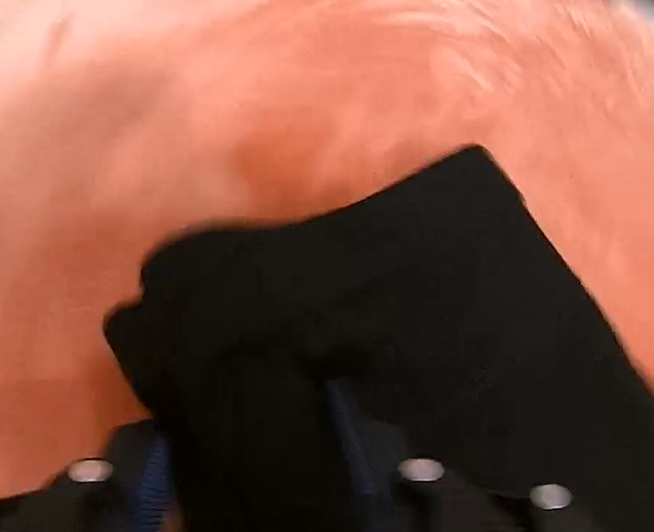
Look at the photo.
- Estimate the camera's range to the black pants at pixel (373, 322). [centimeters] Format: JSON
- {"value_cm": 13.9}
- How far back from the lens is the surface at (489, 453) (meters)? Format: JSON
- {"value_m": 0.137}
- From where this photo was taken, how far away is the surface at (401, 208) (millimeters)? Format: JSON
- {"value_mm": 167}
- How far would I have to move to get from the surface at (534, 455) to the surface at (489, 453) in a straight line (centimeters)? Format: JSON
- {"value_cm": 2.3}
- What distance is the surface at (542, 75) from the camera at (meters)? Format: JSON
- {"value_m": 0.274}
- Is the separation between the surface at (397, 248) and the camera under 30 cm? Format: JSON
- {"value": true}
